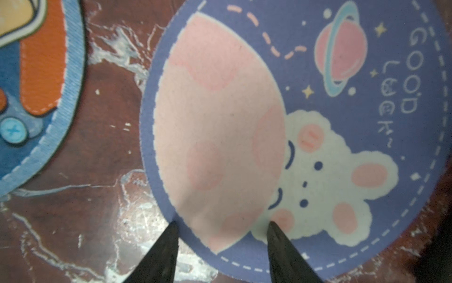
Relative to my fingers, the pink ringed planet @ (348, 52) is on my right.
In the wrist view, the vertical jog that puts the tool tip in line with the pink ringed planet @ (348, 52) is 89 millimeters up.
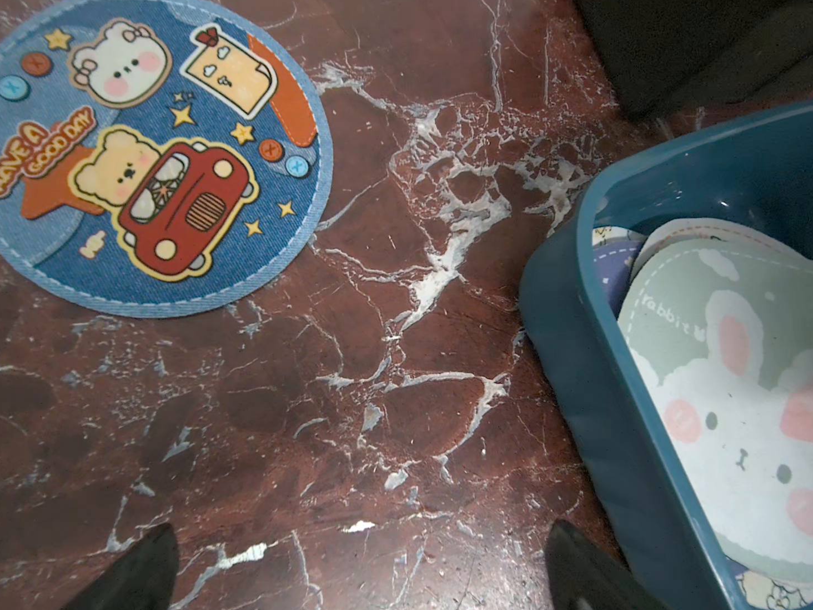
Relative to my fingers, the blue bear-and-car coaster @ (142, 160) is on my left.
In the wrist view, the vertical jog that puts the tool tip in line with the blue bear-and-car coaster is 72 millimeters up.
